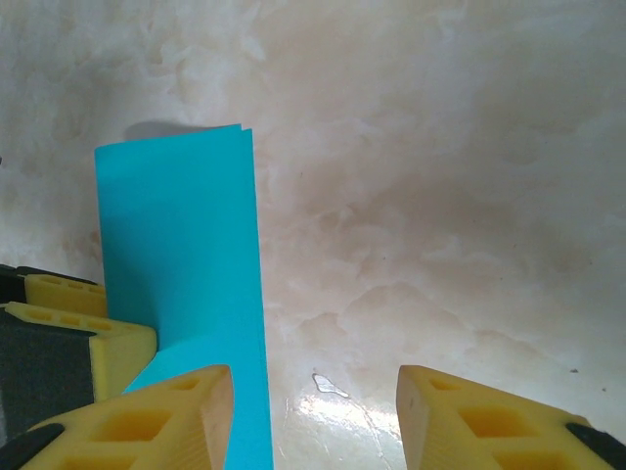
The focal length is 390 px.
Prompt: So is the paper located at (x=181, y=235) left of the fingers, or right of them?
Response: Left

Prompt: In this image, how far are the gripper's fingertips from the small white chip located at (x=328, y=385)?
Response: Around 0.070 metres

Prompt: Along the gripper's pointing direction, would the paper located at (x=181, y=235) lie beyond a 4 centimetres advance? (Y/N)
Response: Y

